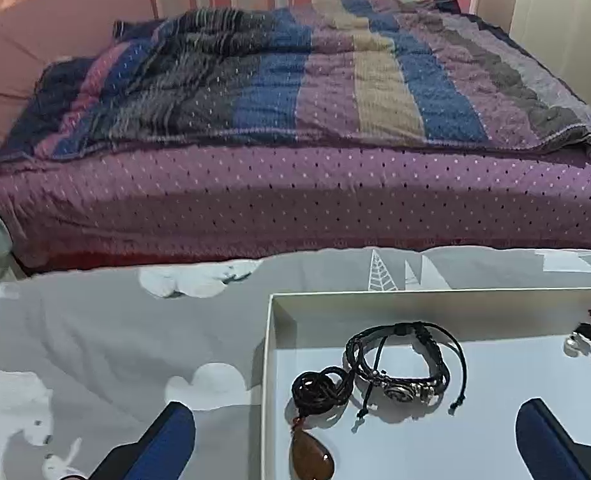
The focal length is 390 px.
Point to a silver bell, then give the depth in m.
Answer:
[572, 345], 0.251 m

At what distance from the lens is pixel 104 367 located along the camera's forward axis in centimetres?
26.5

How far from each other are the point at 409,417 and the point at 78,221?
102.9cm

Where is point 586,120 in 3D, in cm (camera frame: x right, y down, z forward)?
(79.7, -37.5, 85.9)

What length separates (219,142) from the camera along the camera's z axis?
0.972 meters

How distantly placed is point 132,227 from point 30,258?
16.88 inches

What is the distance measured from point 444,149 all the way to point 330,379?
81.2 cm

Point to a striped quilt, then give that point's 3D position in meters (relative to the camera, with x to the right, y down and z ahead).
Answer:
[290, 80], at (-0.028, -0.488, 1.143)

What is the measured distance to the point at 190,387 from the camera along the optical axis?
0.252m

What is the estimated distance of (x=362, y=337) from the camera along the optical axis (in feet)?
0.867

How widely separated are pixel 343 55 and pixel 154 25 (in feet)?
3.432

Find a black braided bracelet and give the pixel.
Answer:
(408, 371)

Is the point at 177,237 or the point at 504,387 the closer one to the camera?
the point at 504,387

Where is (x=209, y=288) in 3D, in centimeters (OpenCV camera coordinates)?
(-7.0, 3.8, 31.1)

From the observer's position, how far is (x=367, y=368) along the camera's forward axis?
24.5cm

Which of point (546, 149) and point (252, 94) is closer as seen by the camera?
point (546, 149)

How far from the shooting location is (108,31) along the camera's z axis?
1802 millimetres

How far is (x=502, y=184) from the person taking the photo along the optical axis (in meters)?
0.863

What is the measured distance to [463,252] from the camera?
0.334 meters

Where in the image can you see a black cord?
[320, 392]

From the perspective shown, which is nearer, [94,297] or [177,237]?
[94,297]
